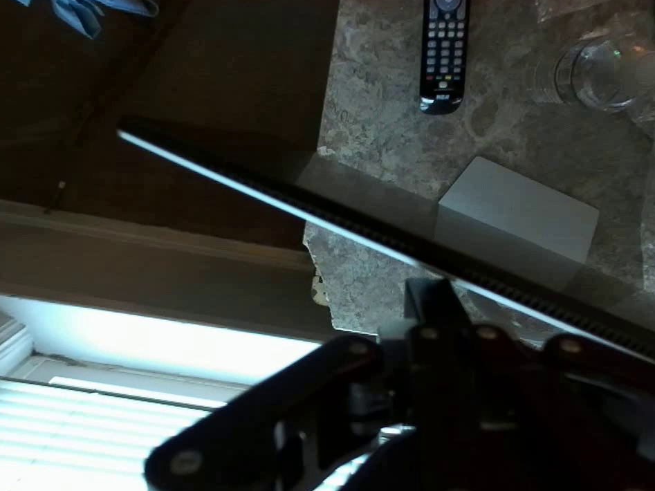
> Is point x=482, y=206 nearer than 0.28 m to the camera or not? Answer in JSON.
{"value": false}
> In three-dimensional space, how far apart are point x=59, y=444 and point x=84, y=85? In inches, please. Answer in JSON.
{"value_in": 33.0}
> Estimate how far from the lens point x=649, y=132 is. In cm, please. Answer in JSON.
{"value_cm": 56.4}
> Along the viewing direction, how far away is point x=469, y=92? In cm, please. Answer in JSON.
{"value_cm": 57.0}
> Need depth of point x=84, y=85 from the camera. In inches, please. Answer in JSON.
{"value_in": 44.1}
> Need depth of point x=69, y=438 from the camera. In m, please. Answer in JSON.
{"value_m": 0.553}
